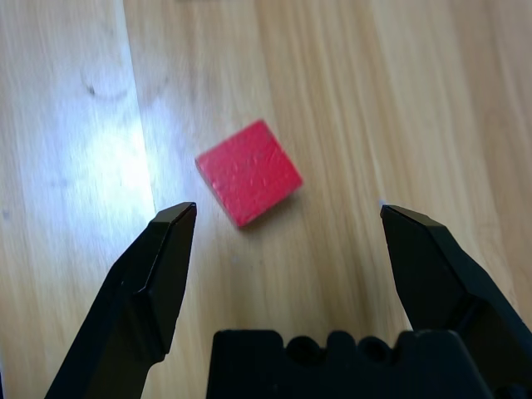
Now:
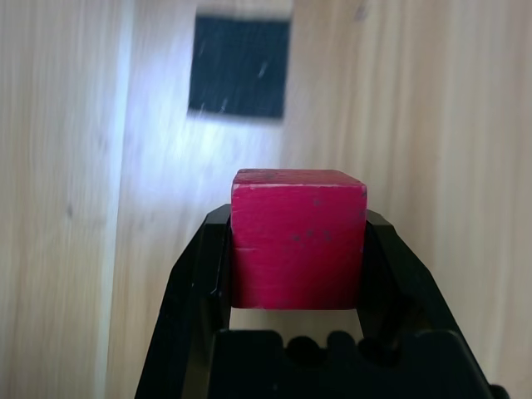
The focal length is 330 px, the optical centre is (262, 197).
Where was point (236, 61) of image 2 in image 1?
out of view
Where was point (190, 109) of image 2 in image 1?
out of view
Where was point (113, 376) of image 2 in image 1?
hidden
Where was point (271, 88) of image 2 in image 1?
out of view
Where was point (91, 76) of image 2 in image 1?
out of view
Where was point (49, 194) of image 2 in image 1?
[69, 80]
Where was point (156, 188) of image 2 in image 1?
[164, 57]
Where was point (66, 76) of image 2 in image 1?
out of view
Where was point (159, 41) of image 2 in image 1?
out of view
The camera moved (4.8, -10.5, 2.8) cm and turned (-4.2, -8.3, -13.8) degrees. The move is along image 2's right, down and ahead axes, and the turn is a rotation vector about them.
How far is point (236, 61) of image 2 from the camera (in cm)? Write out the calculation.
Match in image 1: out of view, so can't triangulate
Estimated depth: about 17.0 cm
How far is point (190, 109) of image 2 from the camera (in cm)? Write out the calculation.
Match in image 1: out of view, so can't triangulate
Estimated depth: about 17.1 cm
